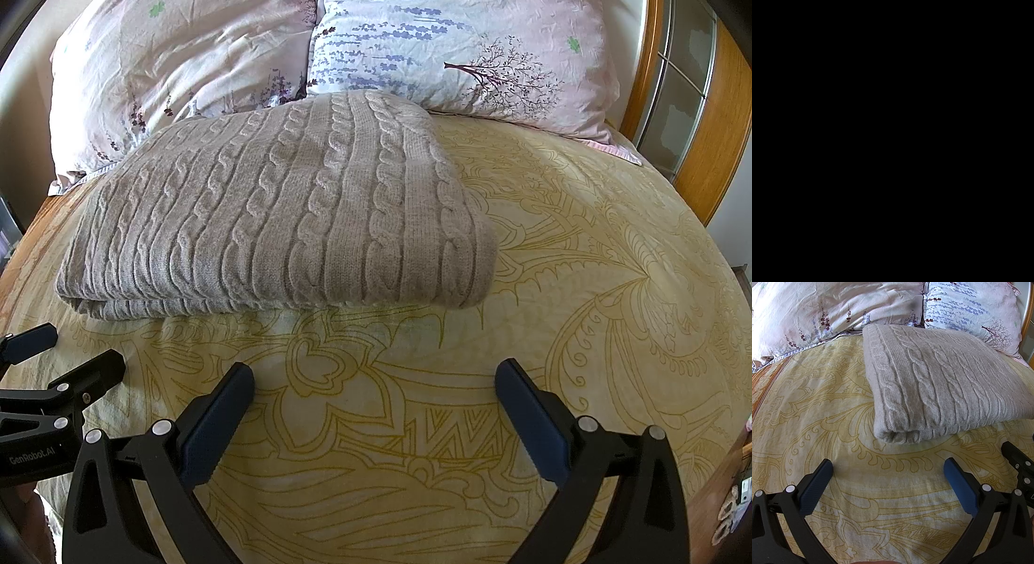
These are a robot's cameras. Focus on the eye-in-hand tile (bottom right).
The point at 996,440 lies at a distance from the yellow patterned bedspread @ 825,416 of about 20.2 cm.
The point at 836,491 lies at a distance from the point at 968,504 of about 9.7 cm.
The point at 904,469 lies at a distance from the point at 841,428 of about 7.2 cm.
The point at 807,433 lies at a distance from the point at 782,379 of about 16.7 cm.
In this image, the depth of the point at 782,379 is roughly 18.2 cm.
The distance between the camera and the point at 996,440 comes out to 12.5 cm.
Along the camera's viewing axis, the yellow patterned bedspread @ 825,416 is 13.3 cm out.
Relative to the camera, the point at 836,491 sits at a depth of 9.1 cm.
